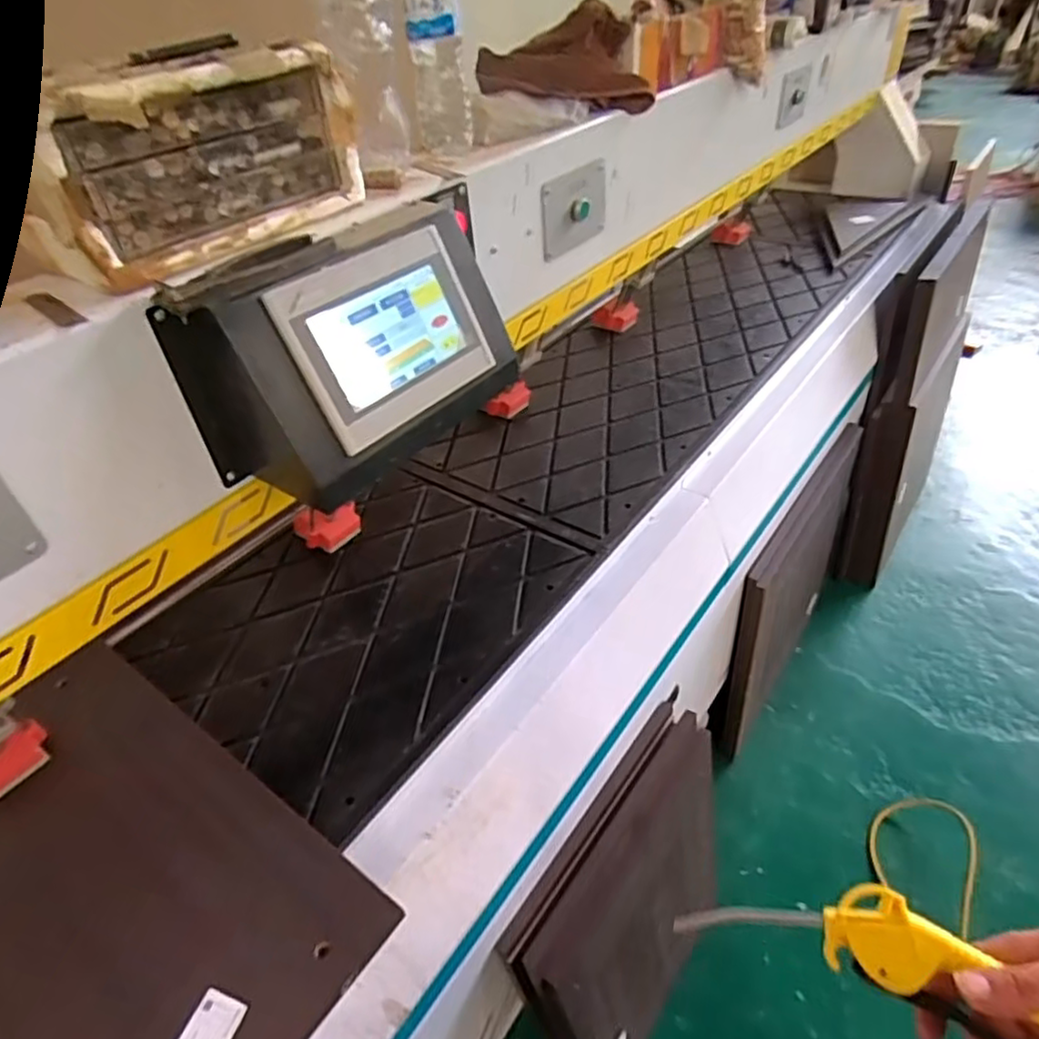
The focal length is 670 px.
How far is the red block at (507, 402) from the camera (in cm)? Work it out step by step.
Opposite edges: (488, 415), (528, 386)
True span: about 8.9 cm
Apparent span = sqrt((528 - 488)^2 + (415 - 386)^2) = 49 px
Distance = focal length * true span / apparent span = 670 * 8.9 / 49 = 121.7 cm
